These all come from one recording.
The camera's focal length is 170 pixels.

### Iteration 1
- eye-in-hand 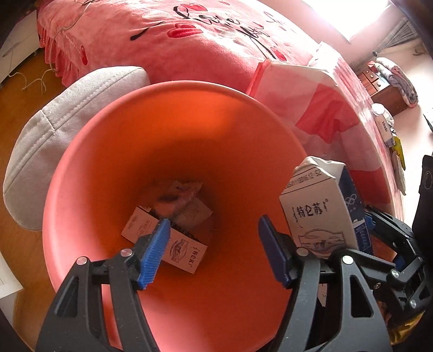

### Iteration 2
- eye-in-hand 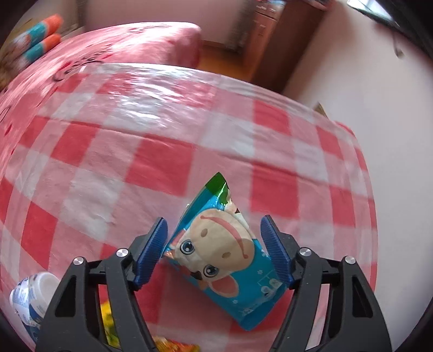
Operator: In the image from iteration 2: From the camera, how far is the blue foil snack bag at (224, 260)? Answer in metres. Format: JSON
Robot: {"estimate_m": 0.091}
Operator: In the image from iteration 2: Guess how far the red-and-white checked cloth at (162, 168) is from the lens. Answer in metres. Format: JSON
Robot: {"estimate_m": 0.145}
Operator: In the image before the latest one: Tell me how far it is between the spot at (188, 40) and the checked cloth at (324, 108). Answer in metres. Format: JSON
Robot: {"estimate_m": 0.202}
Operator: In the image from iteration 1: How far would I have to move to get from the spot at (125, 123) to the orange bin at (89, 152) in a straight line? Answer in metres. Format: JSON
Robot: {"estimate_m": 0.031}
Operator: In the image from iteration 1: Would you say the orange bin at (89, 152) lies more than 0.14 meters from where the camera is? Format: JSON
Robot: {"estimate": false}
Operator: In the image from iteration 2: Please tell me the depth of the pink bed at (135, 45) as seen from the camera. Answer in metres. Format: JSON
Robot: {"estimate_m": 0.464}
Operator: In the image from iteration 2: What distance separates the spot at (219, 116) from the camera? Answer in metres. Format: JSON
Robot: {"estimate_m": 0.188}
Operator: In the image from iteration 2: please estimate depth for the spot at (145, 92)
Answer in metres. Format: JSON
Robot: {"estimate_m": 0.186}
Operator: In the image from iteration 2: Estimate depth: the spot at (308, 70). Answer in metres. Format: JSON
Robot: {"estimate_m": 0.844}
